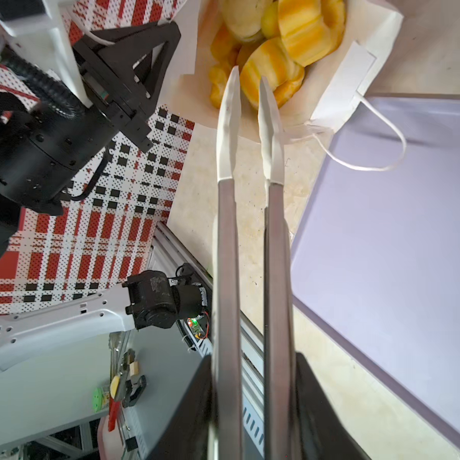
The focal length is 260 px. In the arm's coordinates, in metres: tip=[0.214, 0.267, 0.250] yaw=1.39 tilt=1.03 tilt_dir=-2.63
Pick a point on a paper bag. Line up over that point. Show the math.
Paper bag: pixel (327, 104)
Spot straight below the gripper: (423, 323)
Offset right in the image ≈ -0.054 m
Offset up in the image ≈ 0.239 m
Image right, in the arm's axes = (cos(yaw), sin(yaw)) = (cos(1.39), sin(1.39)) = (0.180, 0.984)
Image up, in the arm's axes = (-sin(yaw), cos(yaw)) = (-0.984, 0.180)
Move = offset right × image right + offset up × image up = -0.054 × (0.180, 0.984) + 0.239 × (-0.984, 0.180) = (-0.245, -0.010) m
Target = tip + move = (0.214, 0.267) + (-0.245, -0.010) = (-0.031, 0.257) m
Length of the move = √((-0.245)² + (-0.010)²) = 0.245 m
Already lined up (within 0.02 m)? 0.245 ≥ 0.02, so no
